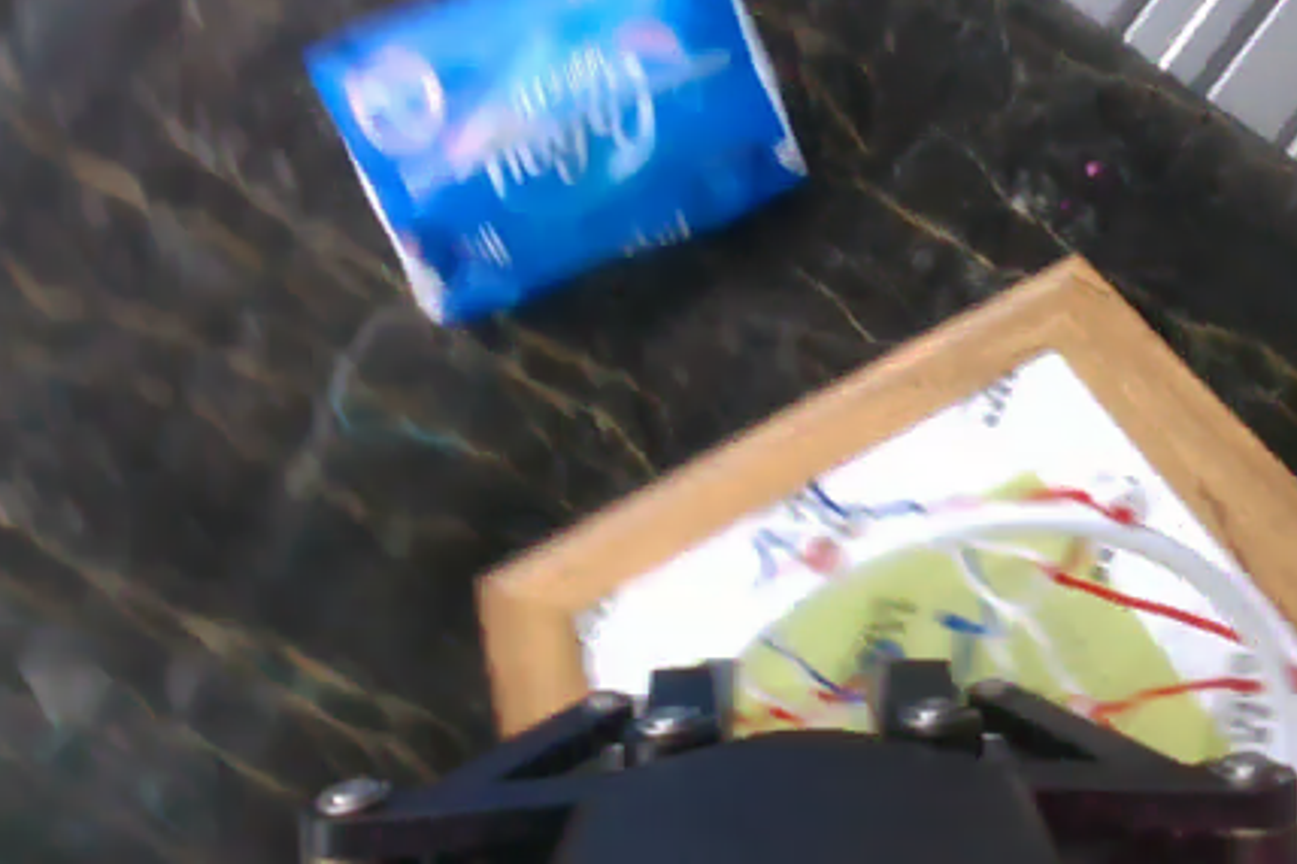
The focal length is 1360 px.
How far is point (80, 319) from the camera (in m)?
0.501
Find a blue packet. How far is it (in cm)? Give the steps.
Pixel: (553, 101)
Endpoints: (368, 190), (758, 40)
Span in pixels = sqrt((758 - 368)^2 + (190 - 40)^2) = 418 px
Actual span ≈ 14.2 cm
Distance = focal length * actual span / span in pixels = 1360 * 14.2 / 418 = 46.2 cm
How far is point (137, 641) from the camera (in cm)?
51.8
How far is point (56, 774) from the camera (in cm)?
52.0
